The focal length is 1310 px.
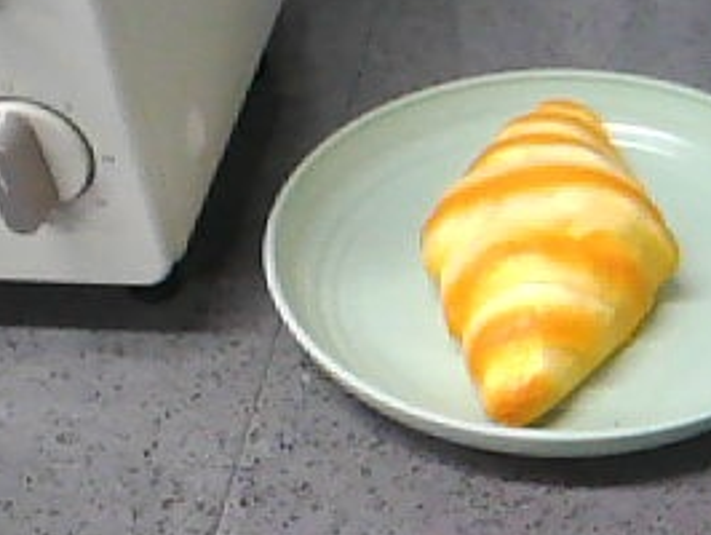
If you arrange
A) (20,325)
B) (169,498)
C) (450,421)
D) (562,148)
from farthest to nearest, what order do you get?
1. (20,325)
2. (562,148)
3. (169,498)
4. (450,421)

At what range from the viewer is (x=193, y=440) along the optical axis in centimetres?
41.4

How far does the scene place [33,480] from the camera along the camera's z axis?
1.337 ft

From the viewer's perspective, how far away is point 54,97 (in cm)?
38.7

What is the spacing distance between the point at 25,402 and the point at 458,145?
0.595 feet

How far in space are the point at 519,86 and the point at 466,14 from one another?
10.6 centimetres

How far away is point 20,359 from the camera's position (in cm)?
44.9

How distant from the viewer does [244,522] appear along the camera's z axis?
0.386 m

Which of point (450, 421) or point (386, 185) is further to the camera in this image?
point (386, 185)

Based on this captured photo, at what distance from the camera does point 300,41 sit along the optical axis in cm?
59.4

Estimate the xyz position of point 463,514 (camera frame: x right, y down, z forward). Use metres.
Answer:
(0.031, 0.072, 0.380)

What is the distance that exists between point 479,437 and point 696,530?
6.8cm

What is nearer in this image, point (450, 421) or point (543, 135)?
point (450, 421)

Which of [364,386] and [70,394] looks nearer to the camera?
[364,386]

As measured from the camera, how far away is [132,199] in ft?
1.338

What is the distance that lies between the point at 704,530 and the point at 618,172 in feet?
0.397

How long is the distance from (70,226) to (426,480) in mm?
133

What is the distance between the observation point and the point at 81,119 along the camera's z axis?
0.391m

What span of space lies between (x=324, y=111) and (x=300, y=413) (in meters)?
0.172

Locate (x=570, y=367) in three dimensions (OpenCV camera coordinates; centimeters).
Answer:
(6.4, 3.0, 39.1)

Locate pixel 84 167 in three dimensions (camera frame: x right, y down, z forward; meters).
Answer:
(-0.077, -0.028, 0.400)

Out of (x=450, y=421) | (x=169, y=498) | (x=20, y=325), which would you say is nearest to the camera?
(x=450, y=421)

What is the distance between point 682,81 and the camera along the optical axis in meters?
0.546
